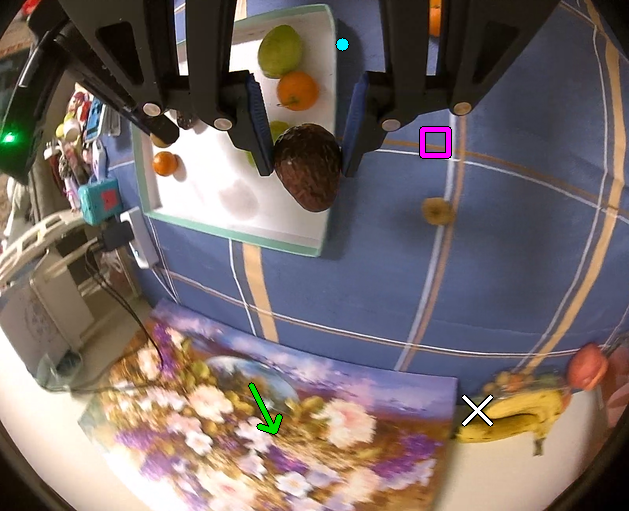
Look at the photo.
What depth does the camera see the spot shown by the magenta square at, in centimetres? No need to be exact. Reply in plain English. 17 cm, roughly.
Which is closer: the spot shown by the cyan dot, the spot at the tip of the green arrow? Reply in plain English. The spot shown by the cyan dot is closest.
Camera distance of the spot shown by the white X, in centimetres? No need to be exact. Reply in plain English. It's about 22 cm away.
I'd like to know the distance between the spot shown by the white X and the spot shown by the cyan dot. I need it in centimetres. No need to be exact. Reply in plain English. Just about 49 cm.
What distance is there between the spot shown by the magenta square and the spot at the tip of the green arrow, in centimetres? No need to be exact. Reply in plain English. Estimated: 38 cm.
